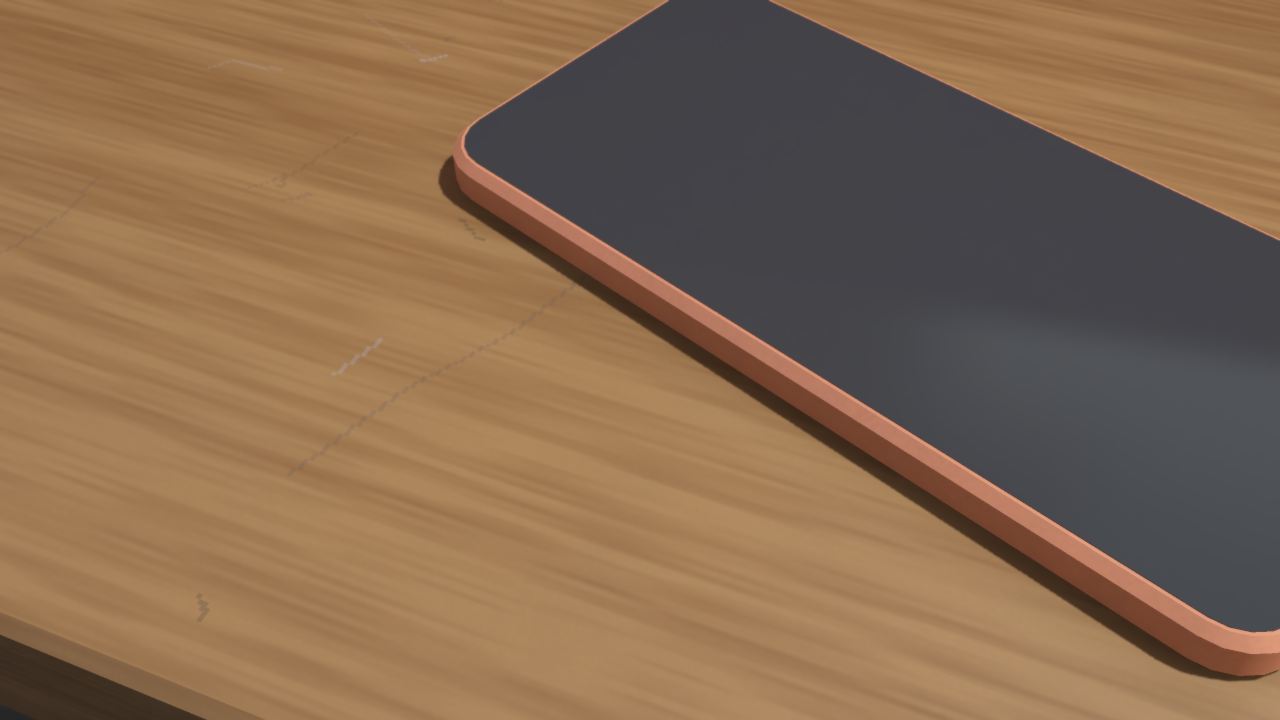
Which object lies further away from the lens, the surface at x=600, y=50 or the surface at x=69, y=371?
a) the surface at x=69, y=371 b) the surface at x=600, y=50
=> b)
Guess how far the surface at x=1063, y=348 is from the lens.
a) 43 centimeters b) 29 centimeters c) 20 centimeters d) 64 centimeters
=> c)
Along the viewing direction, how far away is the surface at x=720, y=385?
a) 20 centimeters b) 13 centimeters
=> a)
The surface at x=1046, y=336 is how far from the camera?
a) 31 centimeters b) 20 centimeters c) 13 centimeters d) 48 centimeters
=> b)
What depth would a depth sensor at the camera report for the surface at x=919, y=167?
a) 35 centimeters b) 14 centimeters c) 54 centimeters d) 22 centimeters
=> d)
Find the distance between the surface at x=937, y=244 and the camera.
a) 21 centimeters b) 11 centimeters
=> a)
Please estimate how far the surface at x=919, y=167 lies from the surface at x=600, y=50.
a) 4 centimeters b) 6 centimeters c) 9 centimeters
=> b)
